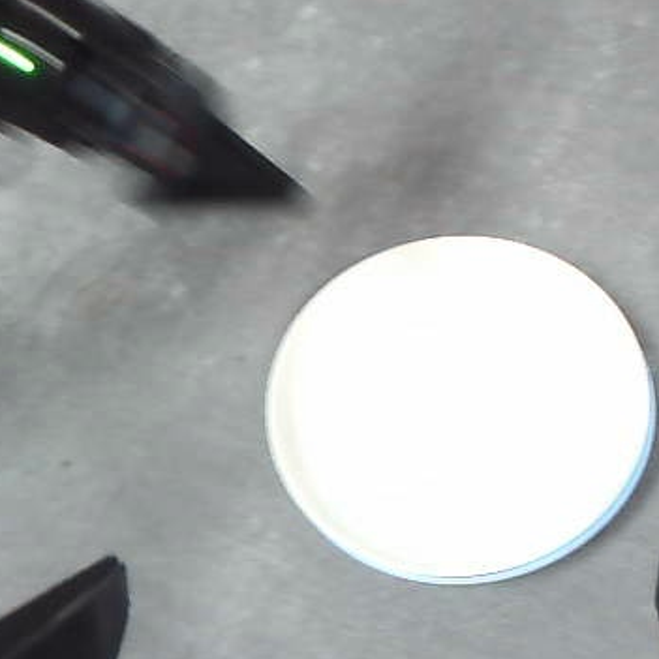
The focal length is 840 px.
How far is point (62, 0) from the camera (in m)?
0.356
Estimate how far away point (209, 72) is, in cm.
68.9
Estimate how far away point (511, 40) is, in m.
0.643
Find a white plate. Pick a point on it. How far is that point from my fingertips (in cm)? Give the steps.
Where the fingertips would meet: at (399, 581), depth ≈ 12.3 cm
White plate: at (462, 410), depth ≈ 47.7 cm
Ahead = object depth − fingertip depth = 47.7 − 12.3 = 35.4 cm
Right of the fingertips ≈ 3.9 cm
Down from the fingertips ≈ -1.2 cm
Straight-line distance = √(ahead² + right² + down²) = √(35.4² + 3.9² + (-1.2)²) = 35.6 cm
